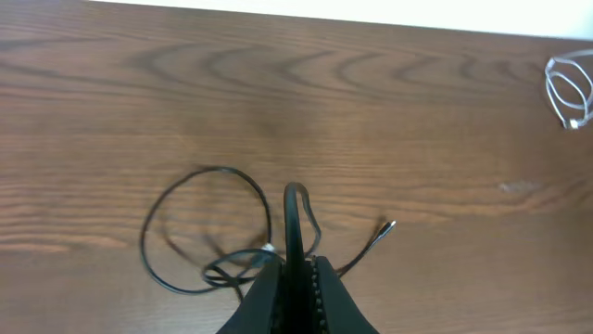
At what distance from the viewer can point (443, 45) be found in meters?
0.55

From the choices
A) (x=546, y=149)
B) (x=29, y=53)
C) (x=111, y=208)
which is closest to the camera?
(x=111, y=208)

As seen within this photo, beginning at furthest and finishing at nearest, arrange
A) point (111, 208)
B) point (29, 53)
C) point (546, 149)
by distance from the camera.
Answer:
1. point (546, 149)
2. point (29, 53)
3. point (111, 208)

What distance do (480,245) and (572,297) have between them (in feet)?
0.55

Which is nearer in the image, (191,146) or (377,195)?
(191,146)

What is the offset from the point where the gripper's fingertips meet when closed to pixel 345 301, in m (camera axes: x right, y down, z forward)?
(0.011, -0.004, -0.028)

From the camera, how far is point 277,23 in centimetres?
48.9

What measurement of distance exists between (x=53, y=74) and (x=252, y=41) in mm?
274

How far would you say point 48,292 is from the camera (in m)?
0.33

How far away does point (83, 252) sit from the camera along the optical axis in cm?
34.5

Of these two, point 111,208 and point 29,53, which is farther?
point 29,53

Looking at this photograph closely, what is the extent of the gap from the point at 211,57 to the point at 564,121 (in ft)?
2.11

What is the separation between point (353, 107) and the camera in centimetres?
47.3

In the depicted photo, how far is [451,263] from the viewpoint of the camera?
43.4 centimetres

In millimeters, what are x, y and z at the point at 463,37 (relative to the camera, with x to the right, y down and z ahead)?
(313, -246, 566)

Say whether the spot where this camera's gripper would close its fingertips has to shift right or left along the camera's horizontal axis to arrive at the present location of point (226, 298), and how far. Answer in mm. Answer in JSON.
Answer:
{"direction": "left", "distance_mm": 86}

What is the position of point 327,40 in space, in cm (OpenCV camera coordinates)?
(4.8, -21.1, 49.9)

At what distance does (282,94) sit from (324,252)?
0.24m

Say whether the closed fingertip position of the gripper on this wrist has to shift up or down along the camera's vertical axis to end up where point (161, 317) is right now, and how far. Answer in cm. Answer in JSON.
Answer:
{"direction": "down", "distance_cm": 13.9}

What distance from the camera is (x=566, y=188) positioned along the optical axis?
0.52m

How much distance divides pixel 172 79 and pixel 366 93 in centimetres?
29.4

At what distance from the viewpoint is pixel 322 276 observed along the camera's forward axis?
7.9cm

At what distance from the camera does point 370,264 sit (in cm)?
41.0

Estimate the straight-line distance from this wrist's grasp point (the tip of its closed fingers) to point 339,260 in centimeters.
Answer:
32.5

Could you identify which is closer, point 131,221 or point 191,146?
point 131,221

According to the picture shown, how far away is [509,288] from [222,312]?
0.41 meters

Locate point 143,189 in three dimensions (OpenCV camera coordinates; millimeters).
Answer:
(-196, 28, 377)
